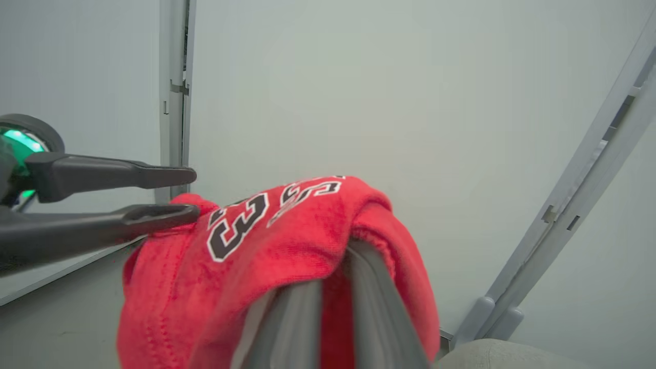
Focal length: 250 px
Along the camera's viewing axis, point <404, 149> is 0.607 meters out.
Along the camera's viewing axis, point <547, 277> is 0.571 meters out.
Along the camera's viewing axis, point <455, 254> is 0.640 meters out.
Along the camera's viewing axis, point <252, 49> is 0.664 meters out.
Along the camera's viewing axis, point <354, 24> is 0.554 meters out.
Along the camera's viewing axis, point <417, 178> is 0.617 meters out.
